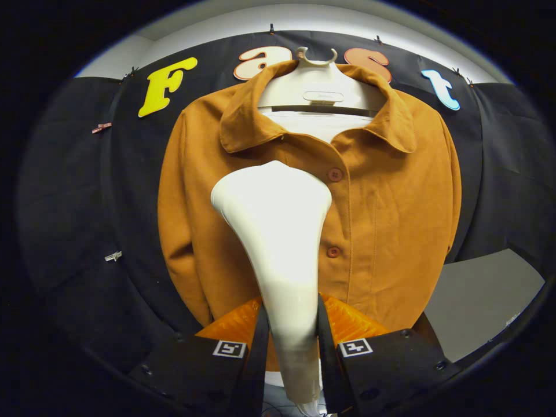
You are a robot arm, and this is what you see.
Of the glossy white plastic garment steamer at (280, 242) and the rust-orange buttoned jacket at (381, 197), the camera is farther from the rust-orange buttoned jacket.
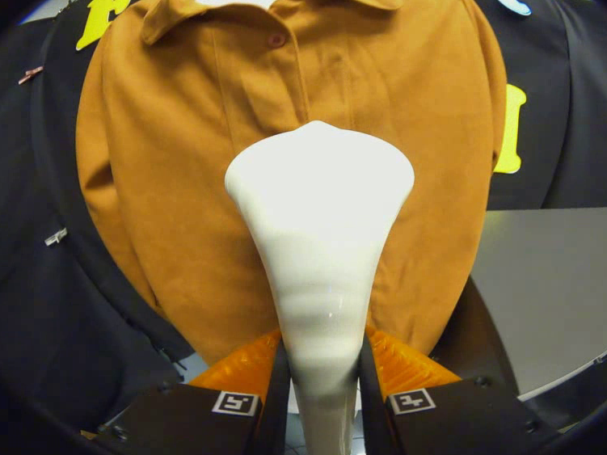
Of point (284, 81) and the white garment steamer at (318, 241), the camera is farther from point (284, 81).
